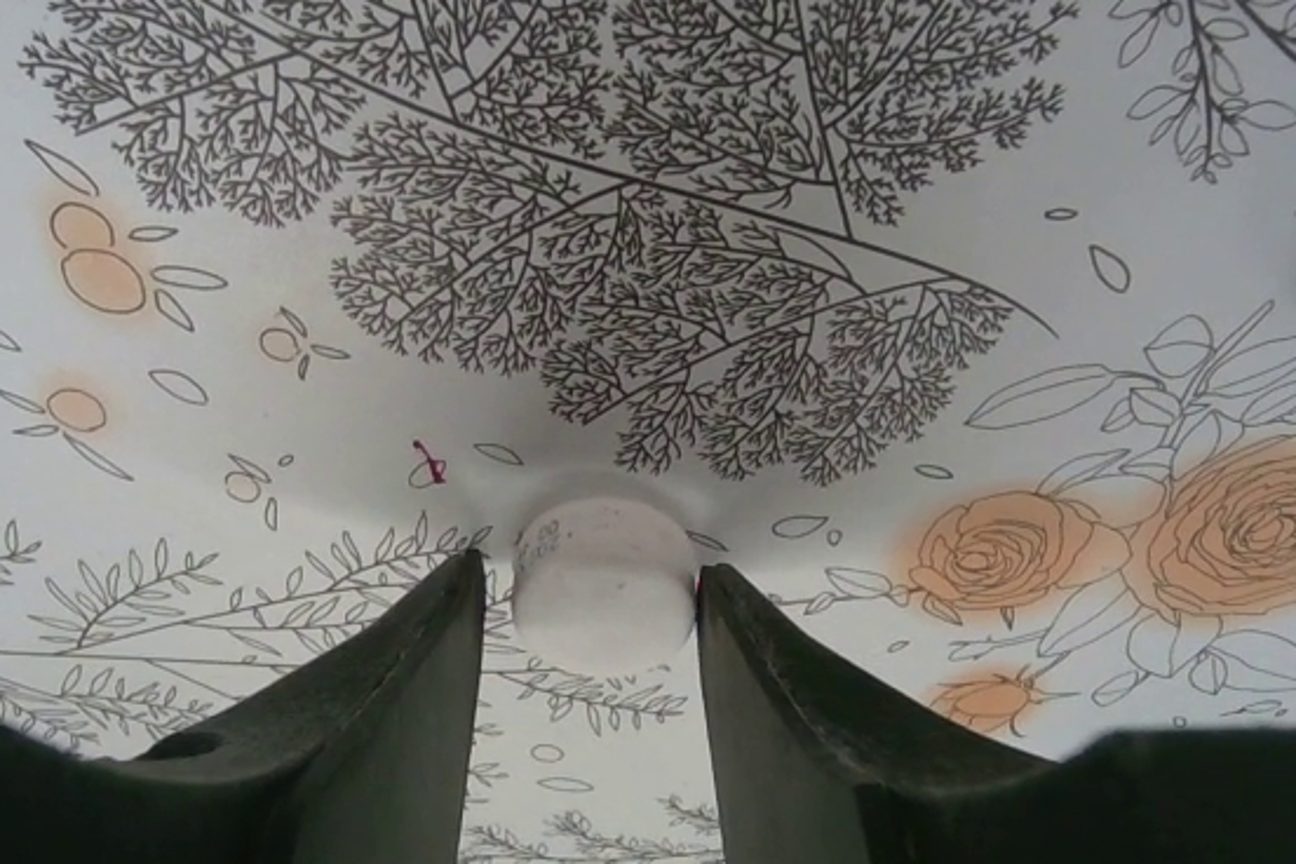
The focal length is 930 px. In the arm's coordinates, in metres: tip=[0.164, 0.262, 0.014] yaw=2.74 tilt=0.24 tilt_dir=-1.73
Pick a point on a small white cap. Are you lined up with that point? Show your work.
Small white cap: pixel (606, 569)
Going straight down, the gripper lands at: (587, 577)
Offset right in the picture ≈ 0.003 m
Offset up in the picture ≈ 0.008 m
Picture right, in the arm's axes = (cos(yaw), sin(yaw)) = (cos(2.74), sin(2.74)) = (-0.920, 0.391)
Picture up, in the arm's axes = (-sin(yaw), cos(yaw)) = (-0.391, -0.920)
Move = offset right × picture right + offset up × picture up = 0.003 × (-0.920, 0.391) + 0.008 × (-0.391, -0.920) = (-0.006, -0.006) m
Target = tip + move = (0.164, 0.262) + (-0.006, -0.006) = (0.158, 0.256) m
Length of the move = √((-0.006)² + (-0.006)²) = 0.008 m
Lined up (within 0.02 m)? 0.008 < 0.02, so yes
